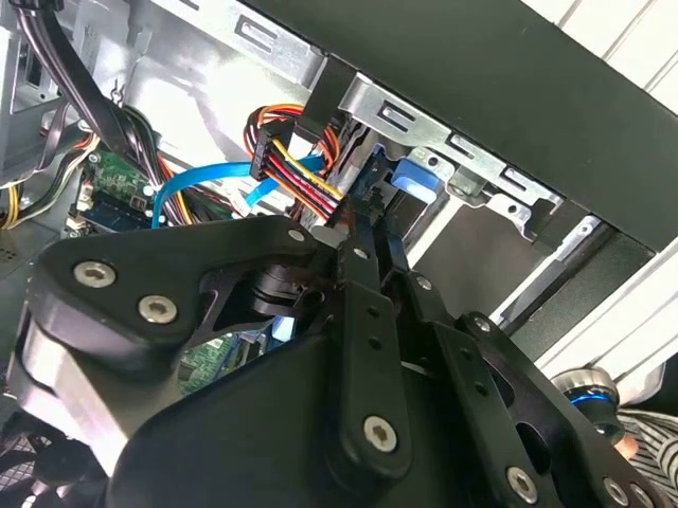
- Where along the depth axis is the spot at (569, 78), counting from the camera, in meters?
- The depth is 0.117 meters.
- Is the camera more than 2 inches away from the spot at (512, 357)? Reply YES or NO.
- YES
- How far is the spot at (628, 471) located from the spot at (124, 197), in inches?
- About 12.9 inches.
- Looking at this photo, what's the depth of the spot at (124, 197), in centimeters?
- Roughly 31.4 centimeters.
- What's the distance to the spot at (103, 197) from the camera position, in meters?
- Roughly 0.310 meters.
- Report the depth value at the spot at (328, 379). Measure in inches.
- I'd say 3.0 inches.
